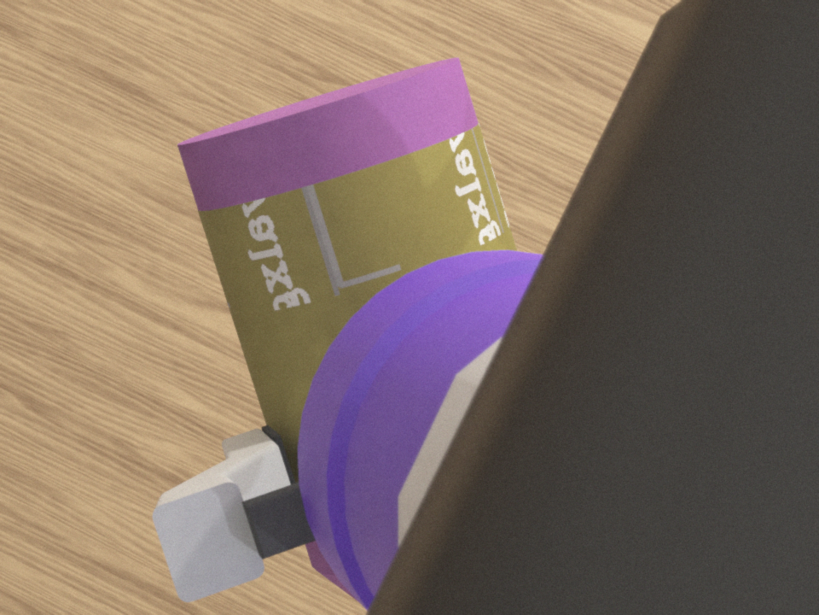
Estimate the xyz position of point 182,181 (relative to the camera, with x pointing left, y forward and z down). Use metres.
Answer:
(0.139, 1.350, -0.077)

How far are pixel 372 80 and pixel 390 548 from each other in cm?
18.9

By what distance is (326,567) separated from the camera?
484mm

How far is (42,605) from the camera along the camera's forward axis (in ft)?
4.250

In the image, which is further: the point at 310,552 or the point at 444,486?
the point at 310,552

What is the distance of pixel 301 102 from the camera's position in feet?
1.672

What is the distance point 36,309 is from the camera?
1.333 metres

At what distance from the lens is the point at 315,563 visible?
489mm

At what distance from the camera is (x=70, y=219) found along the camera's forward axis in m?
1.345

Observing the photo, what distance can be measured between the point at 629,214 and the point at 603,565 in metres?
0.042

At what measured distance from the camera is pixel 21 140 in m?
1.356

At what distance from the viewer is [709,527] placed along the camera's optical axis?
0.681ft

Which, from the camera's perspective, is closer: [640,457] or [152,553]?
[640,457]

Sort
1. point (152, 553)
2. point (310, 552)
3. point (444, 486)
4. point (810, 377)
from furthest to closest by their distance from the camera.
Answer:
point (152, 553)
point (310, 552)
point (444, 486)
point (810, 377)

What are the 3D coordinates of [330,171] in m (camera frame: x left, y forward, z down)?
(0.016, 0.455, -0.028)

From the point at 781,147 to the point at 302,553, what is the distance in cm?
109.6

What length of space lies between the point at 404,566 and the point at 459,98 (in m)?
0.241

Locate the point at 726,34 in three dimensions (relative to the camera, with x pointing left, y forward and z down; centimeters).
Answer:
(-3.4, 23.7, -2.9)

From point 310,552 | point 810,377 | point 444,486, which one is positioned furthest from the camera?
point 310,552

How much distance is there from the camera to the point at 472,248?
46.8 cm

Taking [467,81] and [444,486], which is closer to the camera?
[444,486]

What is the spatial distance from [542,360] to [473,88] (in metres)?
1.137
